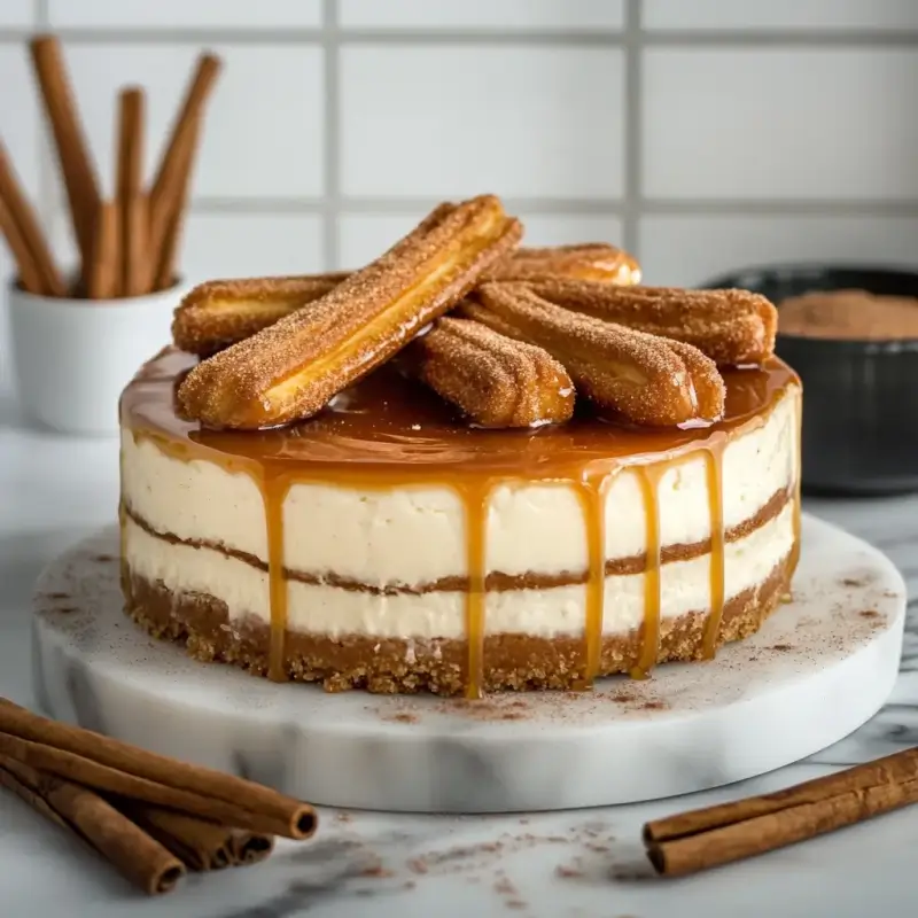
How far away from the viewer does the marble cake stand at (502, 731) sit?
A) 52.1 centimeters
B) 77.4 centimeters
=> B
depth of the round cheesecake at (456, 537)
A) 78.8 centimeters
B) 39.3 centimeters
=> A
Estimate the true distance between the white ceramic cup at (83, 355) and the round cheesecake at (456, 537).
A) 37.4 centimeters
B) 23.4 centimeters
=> A
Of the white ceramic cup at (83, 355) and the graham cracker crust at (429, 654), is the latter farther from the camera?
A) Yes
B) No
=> B
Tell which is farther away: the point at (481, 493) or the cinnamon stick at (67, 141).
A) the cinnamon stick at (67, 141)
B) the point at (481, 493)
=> A
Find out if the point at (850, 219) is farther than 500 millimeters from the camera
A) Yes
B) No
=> A
